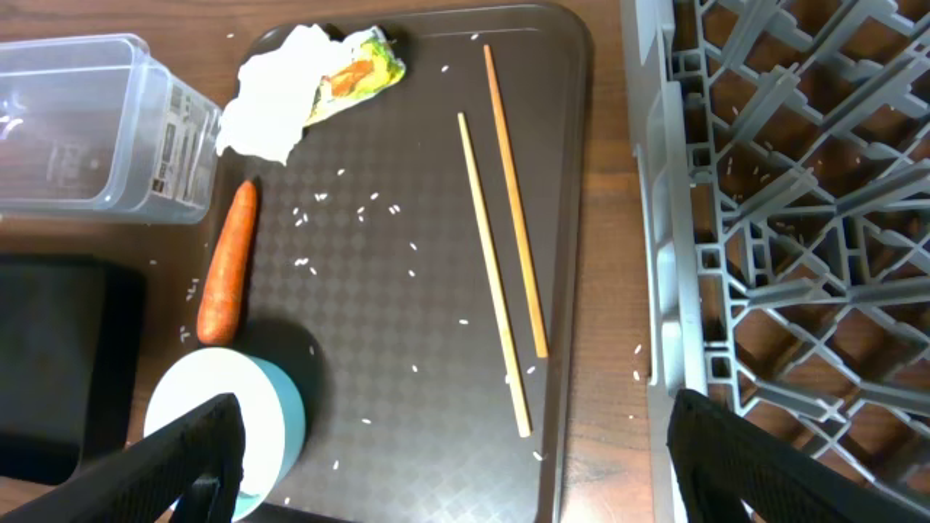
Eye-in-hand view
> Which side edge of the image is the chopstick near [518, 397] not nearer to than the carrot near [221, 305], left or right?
Left.
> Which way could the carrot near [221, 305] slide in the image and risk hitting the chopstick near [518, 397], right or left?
Right.
